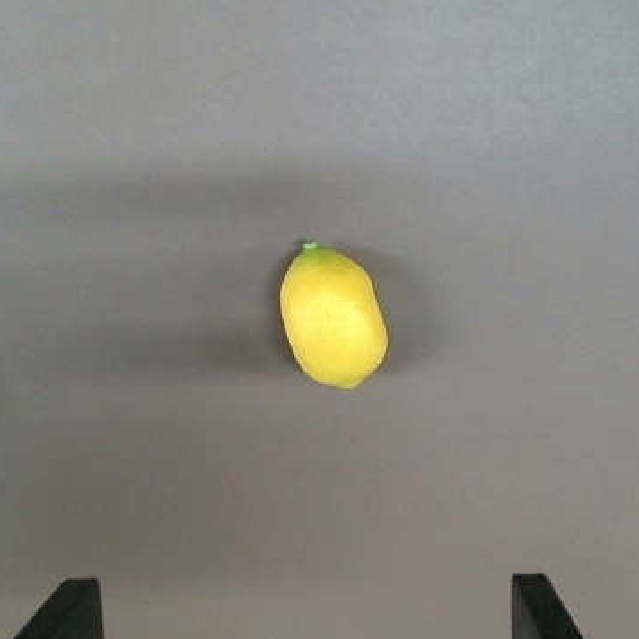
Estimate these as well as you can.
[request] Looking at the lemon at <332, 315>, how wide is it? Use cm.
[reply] Somewhere near 5.6 centimetres.
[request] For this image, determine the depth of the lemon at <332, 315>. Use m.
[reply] Roughly 0.406 metres.
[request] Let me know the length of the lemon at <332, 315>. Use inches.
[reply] About 3.7 inches, I think.
